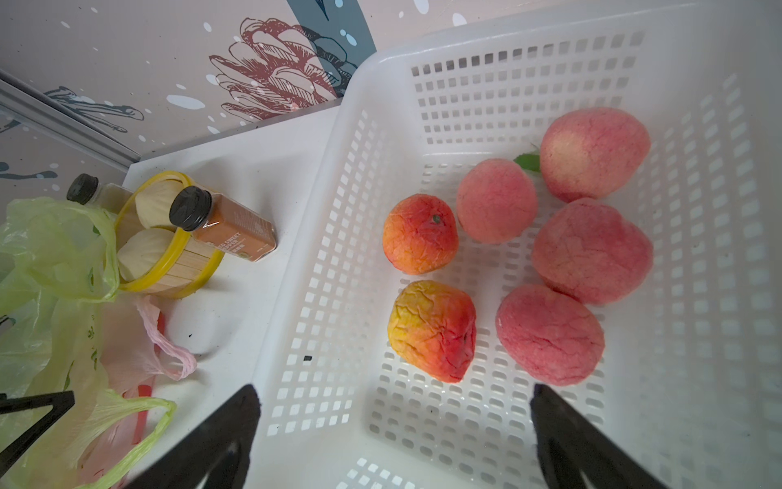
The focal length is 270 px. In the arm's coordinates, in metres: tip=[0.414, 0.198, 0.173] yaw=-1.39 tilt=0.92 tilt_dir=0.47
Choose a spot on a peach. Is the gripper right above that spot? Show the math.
Peach: at (433, 314)
Spot straight below the gripper: (451, 384)
Offset right in the image ≈ -0.005 m
Offset up in the image ≈ 0.042 m
Image right, in the arm's axes = (cos(yaw), sin(yaw)) = (cos(-1.39), sin(-1.39)) = (0.180, -0.984)
Image up, in the arm's axes = (-sin(yaw), cos(yaw)) = (0.984, 0.180)
Move = offset right · image right + offset up · image up = -0.005 · (0.180, -0.984) + 0.042 · (0.984, 0.180) = (0.040, 0.012) m
New position = tip + move = (0.414, 0.198) + (0.040, 0.012) = (0.454, 0.210) m
Length of the move = √(0.040² + 0.012²) = 0.042 m
Lined up (within 0.02 m)? 0.042 ≥ 0.02, so no
